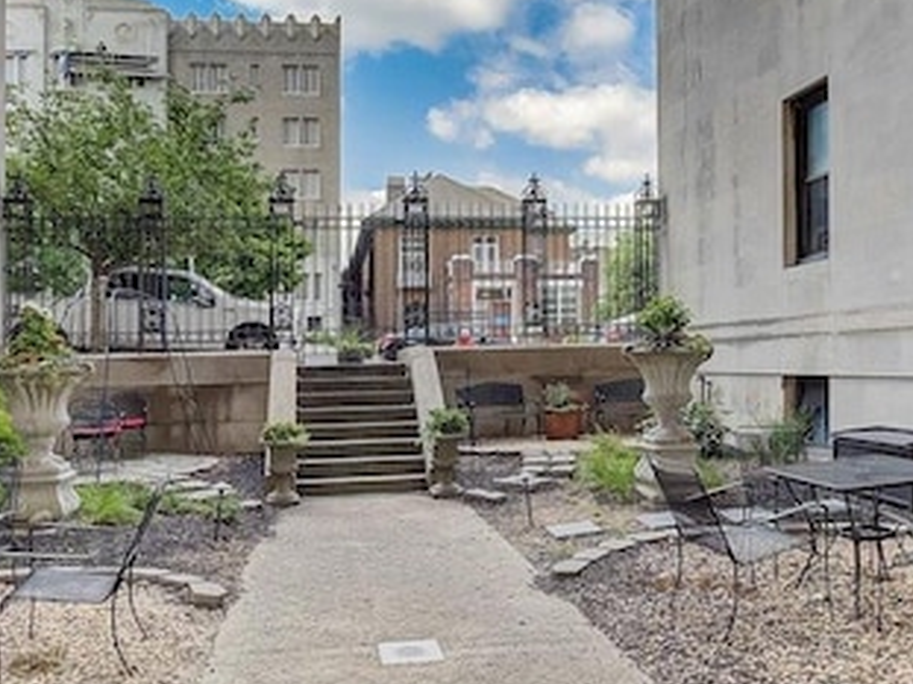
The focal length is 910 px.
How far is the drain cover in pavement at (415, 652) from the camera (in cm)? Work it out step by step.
Edges: (377, 654), (443, 651)
True span ≈ 34.4 cm
Span in the image = √((443 − 377)² + (654 − 651)²) = 66 px
Distance = focal length × true span ÷ span in the image = 910 × 34.4 ÷ 66 = 474.3 cm
